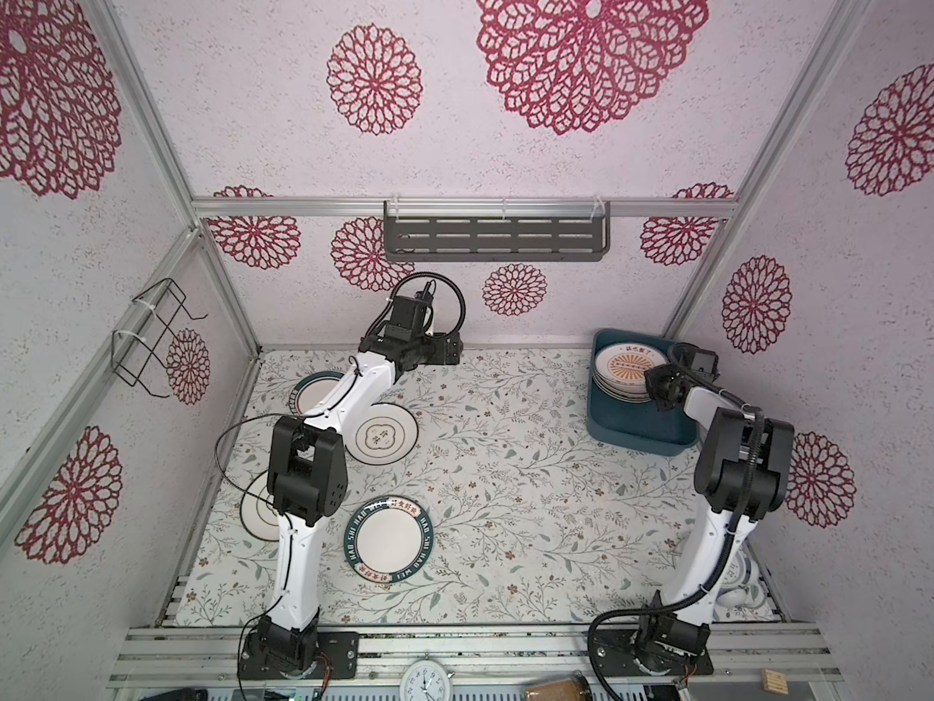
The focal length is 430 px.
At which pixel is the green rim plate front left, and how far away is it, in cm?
(387, 551), 86.8 cm
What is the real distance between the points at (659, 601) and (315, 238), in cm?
100.0
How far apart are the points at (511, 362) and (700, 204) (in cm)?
56.7
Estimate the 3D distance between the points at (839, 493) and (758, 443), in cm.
28.3
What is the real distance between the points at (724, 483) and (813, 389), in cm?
39.3
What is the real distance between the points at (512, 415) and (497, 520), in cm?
28.3
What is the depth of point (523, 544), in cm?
88.3
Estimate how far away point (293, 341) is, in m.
1.270
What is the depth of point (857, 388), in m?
0.712
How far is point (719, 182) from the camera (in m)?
0.938
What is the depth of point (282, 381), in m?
1.169
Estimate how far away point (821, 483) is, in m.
0.780
